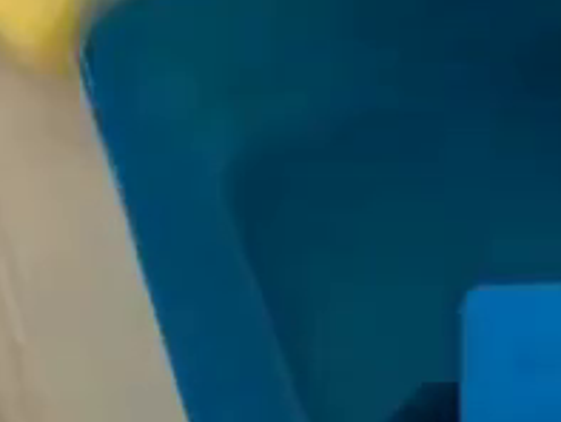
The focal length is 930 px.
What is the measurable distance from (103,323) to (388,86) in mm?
102

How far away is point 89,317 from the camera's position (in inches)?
10.53

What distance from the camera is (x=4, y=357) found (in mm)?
268

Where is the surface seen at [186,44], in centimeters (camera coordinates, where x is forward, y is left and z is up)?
(24.7, 2.2, 4.1)

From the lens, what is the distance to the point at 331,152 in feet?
0.875

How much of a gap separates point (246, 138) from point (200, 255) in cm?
5.0

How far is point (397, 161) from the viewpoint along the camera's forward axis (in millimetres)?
262

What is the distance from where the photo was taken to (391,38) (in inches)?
10.58

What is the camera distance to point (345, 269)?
25.3cm

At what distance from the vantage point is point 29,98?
298 millimetres

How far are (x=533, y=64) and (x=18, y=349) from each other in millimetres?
162

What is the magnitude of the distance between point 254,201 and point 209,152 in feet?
0.061

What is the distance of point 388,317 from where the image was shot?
0.805 feet

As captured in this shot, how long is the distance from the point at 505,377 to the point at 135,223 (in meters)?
0.125

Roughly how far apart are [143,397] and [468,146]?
4.35 inches

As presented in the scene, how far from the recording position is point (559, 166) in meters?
0.250

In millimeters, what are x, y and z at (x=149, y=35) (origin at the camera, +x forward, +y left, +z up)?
(237, 29, 41)

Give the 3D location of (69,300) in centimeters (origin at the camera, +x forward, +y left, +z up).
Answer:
(27.1, 5.5, -2.5)
